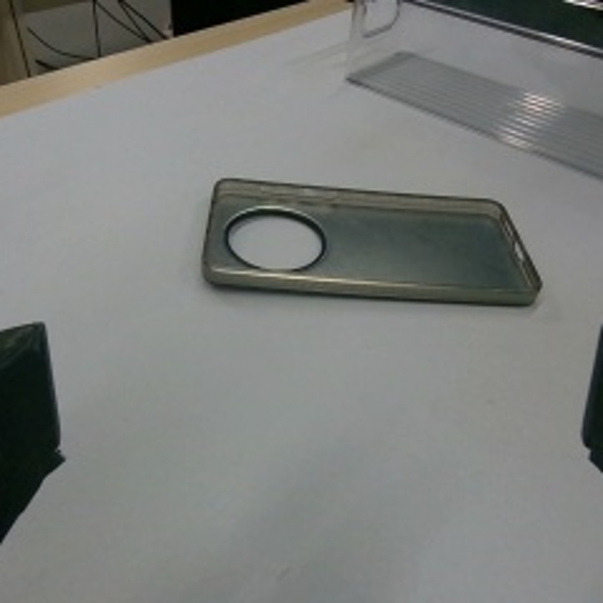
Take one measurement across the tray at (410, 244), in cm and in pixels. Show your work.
Actual size ≈ 17.2 cm
Opposite edges: (207, 230), (527, 256)
Apparent size = sqrt((527 - 207)^2 + (256 - 230)^2) = 321 px
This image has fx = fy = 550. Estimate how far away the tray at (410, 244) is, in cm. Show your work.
Depth = focal length * actual size / apparent size = 550 * 17.2 / 321 = 29.5 cm
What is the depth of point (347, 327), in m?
0.250
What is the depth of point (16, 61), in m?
1.581
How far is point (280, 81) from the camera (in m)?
0.444
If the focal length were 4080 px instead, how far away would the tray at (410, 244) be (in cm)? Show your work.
Depth = focal length * actual size / apparent size = 4080 * 17.2 / 321 = 218.6 cm
